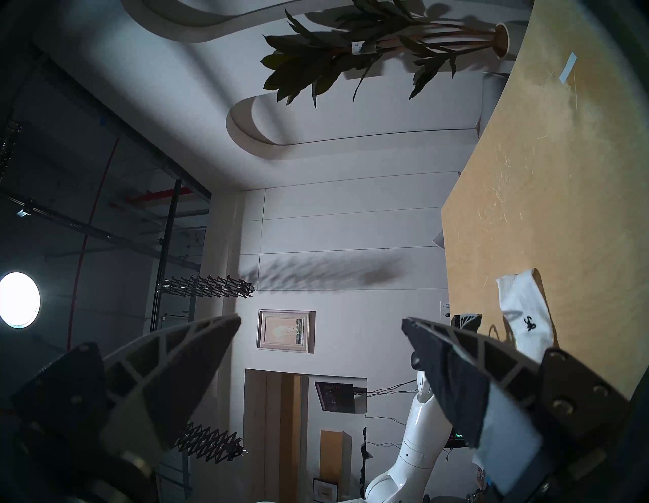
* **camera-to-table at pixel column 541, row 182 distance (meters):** 0.28
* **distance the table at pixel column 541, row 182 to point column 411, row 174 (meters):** 2.43
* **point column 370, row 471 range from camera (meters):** 1.89
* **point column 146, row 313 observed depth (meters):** 3.47
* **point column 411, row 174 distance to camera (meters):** 2.51
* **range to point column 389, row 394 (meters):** 2.03
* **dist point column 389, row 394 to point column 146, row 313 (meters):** 3.57
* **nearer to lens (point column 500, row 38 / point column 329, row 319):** point column 500, row 38
